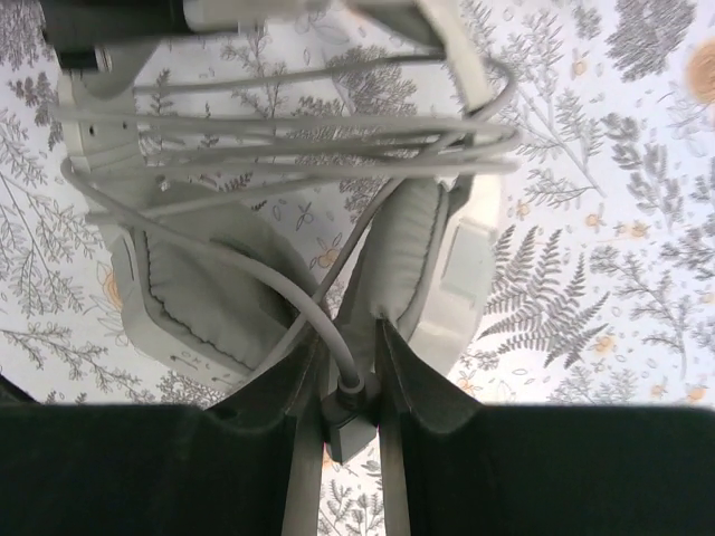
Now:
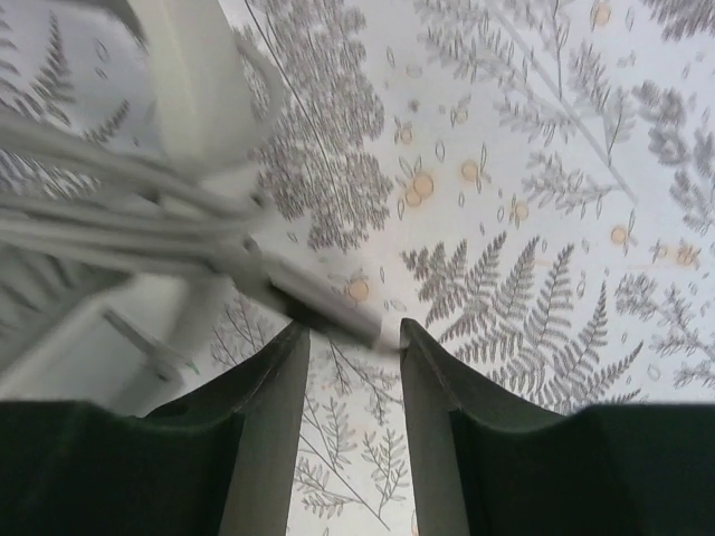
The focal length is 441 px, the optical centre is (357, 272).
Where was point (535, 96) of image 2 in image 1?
[533, 129]
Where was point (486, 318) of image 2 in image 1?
[501, 283]
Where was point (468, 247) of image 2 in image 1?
hidden
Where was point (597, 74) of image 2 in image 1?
[576, 110]
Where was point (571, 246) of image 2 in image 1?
[559, 230]
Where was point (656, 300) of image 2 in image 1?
[618, 262]
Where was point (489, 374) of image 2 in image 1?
[504, 320]
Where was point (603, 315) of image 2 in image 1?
[582, 275]
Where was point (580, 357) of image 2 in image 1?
[566, 305]
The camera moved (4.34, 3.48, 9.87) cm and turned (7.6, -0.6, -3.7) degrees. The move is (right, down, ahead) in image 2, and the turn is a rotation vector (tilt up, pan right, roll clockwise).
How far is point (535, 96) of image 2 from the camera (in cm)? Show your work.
Same point in image 1: (533, 129)
Lens distortion: small
Without the rotation = (533, 129) rotated by (-7.6, 0.6, 3.7) degrees = (540, 202)
Parallax in y = 202 - 96 = 106 px
Pixels from centre = 202 - 272 = -70 px
Depth = (focal length · move down - pixels from centre · move ahead) / parallax = (441 · 3.48 - (-70) · 9.87) / 106 = (1534.68 - (-690.9)) / 106 = 2225.58 / 106 = 21.0 cm
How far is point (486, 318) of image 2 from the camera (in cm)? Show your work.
Same point in image 1: (501, 283)
Lens distortion: small
Without the rotation = (501, 283) rotated by (-7.6, 0.6, 3.7) degrees = (505, 352)
Parallax in y = 352 - 318 = 34 px
Pixels from centre = 352 - 272 = 80 px
Depth = (focal length · move down - pixels from centre · move ahead) / parallax = (441 · 3.48 - 80 · 9.87) / 34 = (1534.68 - 789.6) / 34 = 745.08 / 34 = 21.9 cm
